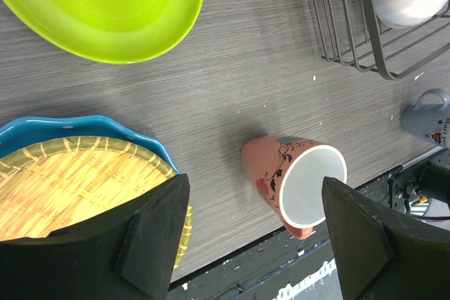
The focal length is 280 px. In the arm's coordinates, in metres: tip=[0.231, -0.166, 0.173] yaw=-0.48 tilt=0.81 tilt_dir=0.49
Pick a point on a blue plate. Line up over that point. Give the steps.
Blue plate: pixel (29, 130)
Where the gripper would land: (173, 132)
Gap right in the image ≈ -0.111 m
Gap up in the image ≈ 0.016 m
Image right, in the arm's axes = (cos(yaw), sin(yaw)) = (cos(-0.48), sin(-0.48)) = (0.887, -0.462)
Image up, in the arm's axes = (-sin(yaw), cos(yaw)) = (0.462, 0.887)
Move = gap right × image right + gap up × image up = -0.111 × (0.887, -0.462) + 0.016 × (0.462, 0.887) = (-0.091, 0.065) m
New position = tip + move = (0.231, -0.166) + (-0.091, 0.065) = (0.140, -0.101) m
Length of the move = √((-0.091)² + 0.065²) = 0.112 m
Lined up before moving (within 0.02 m)? 0.112 ≥ 0.02, so no
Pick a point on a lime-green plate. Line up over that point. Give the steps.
Lime-green plate: pixel (115, 25)
Where the gripper would land: (173, 132)
Gap right in the image ≈ -0.045 m
Gap up in the image ≈ 0.095 m
Image right, in the arm's axes = (cos(yaw), sin(yaw)) = (cos(-0.48), sin(-0.48)) = (0.887, -0.462)
Image up, in the arm's axes = (-sin(yaw), cos(yaw)) = (0.462, 0.887)
Move = gap right × image right + gap up × image up = -0.045 × (0.887, -0.462) + 0.095 × (0.462, 0.887) = (0.004, 0.105) m
New position = tip + move = (0.231, -0.166) + (0.004, 0.105) = (0.235, -0.061) m
Length of the move = √(0.004² + 0.105²) = 0.105 m
Lined up before moving (within 0.02 m)? 0.105 ≥ 0.02, so no
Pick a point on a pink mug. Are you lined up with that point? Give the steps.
Pink mug: pixel (288, 163)
Where the gripper would land: (173, 132)
Gap right in the image ≈ 0.070 m
Gap up in the image ≈ -0.018 m
Image right, in the arm's axes = (cos(yaw), sin(yaw)) = (cos(-0.48), sin(-0.48)) = (0.887, -0.462)
Image up, in the arm's axes = (-sin(yaw), cos(yaw)) = (0.462, 0.887)
Move = gap right × image right + gap up × image up = 0.070 × (0.887, -0.462) + (-0.018) × (0.462, 0.887) = (0.054, -0.048) m
New position = tip + move = (0.231, -0.166) + (0.054, -0.048) = (0.285, -0.214) m
Length of the move = √(0.054² + (-0.048)²) = 0.072 m
Lined up (within 0.02 m)? 0.072 ≥ 0.02, so no
